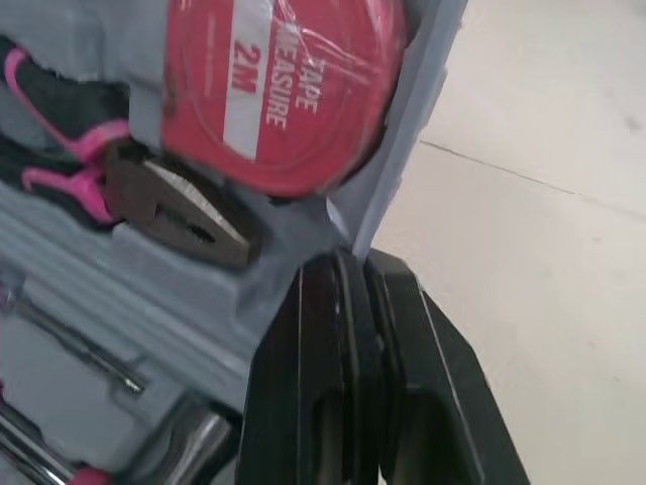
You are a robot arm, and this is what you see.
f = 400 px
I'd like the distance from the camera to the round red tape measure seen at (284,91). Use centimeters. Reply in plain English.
Along the camera's viewing axis, the round red tape measure seen at (284,91) is 7.5 centimeters out.

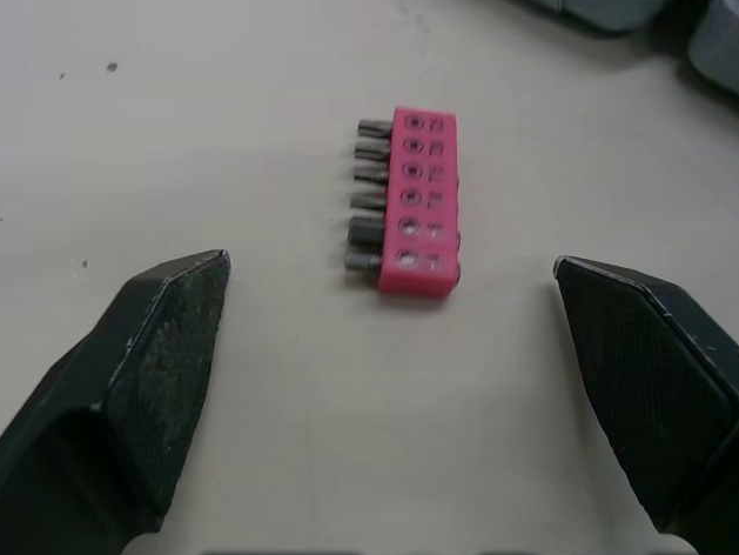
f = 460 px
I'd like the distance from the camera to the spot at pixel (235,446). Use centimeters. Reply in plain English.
Along the camera's viewing axis, the spot at pixel (235,446) is 8.5 centimeters out.

